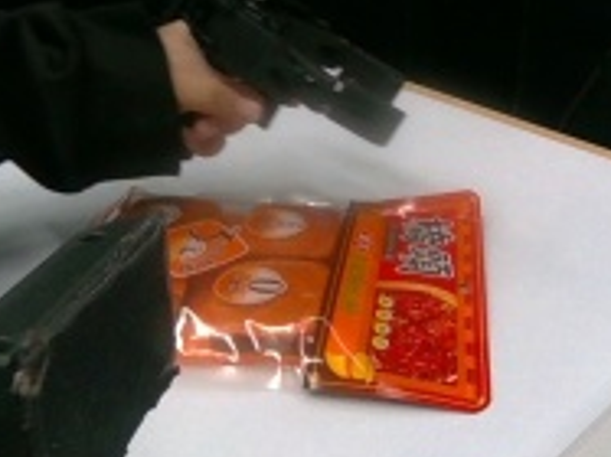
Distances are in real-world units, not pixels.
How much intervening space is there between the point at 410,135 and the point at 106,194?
25.3 centimetres

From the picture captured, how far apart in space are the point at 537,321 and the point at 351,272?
0.107m

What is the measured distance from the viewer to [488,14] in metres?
1.712

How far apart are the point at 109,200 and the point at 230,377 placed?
224 millimetres

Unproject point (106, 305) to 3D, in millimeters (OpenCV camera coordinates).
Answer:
(-21, 8, 79)

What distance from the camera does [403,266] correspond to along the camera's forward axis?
0.415m

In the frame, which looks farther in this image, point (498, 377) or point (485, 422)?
point (498, 377)

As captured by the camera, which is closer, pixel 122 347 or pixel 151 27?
pixel 122 347

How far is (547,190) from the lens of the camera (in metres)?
0.511

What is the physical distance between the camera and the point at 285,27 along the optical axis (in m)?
0.409

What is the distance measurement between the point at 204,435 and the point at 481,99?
1.656 m

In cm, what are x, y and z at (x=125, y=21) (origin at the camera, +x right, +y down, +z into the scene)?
(-9.7, -11.4, 40.0)

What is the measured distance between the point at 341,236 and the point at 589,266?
0.154 m

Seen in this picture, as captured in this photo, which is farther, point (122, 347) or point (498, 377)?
point (498, 377)

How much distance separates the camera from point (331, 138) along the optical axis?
61.4 centimetres

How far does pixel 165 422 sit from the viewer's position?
334mm

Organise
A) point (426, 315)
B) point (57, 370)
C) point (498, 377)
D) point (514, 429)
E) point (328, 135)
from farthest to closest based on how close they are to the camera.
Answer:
1. point (328, 135)
2. point (426, 315)
3. point (498, 377)
4. point (514, 429)
5. point (57, 370)

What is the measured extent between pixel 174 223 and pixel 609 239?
0.910 ft

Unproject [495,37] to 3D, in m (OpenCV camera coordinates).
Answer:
(0.473, -0.476, 1.725)

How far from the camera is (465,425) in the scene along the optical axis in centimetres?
31.8

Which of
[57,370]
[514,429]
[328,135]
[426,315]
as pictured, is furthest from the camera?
[328,135]

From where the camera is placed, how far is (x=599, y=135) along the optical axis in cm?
174.0

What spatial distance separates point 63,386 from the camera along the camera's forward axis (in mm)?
71
